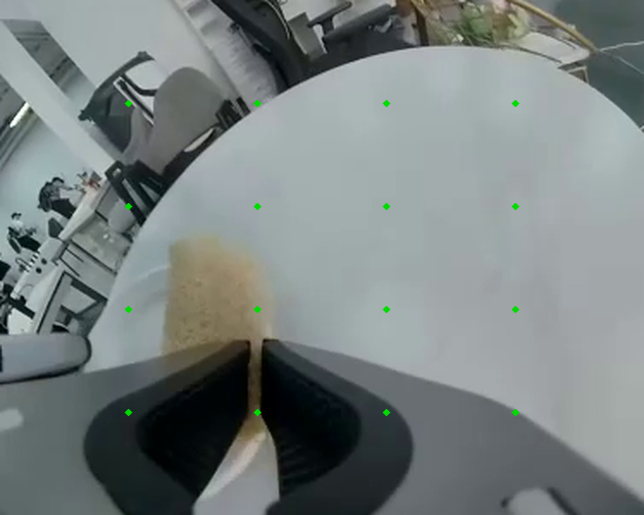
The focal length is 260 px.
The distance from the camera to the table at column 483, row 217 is 15.3 centimetres.
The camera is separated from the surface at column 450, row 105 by 20.2 centimetres.
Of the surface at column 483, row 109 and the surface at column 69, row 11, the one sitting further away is the surface at column 69, row 11.
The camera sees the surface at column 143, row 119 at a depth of 96.0 centimetres.
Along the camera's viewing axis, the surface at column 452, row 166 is 17.9 centimetres out.
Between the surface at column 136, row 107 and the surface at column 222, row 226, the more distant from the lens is the surface at column 136, row 107.
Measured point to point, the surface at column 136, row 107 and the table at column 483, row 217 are 150.6 centimetres apart.
